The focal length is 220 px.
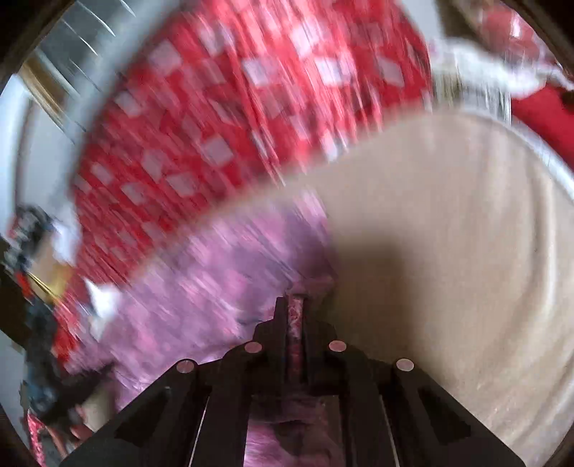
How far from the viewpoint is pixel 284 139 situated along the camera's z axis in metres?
0.285

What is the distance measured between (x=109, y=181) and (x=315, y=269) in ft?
1.303

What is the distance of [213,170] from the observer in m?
0.312

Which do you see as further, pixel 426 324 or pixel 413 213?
pixel 413 213

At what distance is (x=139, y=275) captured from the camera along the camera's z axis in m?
0.326

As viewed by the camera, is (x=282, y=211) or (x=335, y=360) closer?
(x=335, y=360)

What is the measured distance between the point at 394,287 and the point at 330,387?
0.078m

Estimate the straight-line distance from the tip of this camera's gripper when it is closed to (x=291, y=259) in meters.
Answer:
0.054

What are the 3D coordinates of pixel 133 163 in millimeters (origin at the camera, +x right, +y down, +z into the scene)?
(-259, -136, 278)

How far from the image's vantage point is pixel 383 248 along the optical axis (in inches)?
5.51

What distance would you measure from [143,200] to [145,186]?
1.24 inches

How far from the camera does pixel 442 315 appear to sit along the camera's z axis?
0.310ft

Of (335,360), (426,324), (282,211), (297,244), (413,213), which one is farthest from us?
(282,211)

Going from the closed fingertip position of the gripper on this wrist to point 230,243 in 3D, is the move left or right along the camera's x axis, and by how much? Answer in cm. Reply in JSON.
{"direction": "left", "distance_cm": 6.4}

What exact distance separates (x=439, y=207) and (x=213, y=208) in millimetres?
339

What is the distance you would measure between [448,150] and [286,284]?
17.9cm

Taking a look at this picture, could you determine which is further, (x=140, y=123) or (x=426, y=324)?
(x=140, y=123)

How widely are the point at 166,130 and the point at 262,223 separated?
8.31 inches

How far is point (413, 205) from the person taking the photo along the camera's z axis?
14.2cm

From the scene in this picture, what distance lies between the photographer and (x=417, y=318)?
0.337ft

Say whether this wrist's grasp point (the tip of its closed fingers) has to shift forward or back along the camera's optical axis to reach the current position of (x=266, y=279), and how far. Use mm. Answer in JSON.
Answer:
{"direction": "forward", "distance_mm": 46}

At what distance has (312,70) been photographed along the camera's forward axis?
8.39 inches

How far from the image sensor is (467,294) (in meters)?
0.090

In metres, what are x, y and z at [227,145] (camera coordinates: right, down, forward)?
(-0.091, -0.143, 0.284)

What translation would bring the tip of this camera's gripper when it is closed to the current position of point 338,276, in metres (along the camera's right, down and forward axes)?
(0.032, -0.015, 0.019)

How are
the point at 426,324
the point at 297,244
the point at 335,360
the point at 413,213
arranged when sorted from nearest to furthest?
the point at 335,360 < the point at 426,324 < the point at 413,213 < the point at 297,244

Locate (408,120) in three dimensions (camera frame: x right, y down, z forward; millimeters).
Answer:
(130, -138, 188)
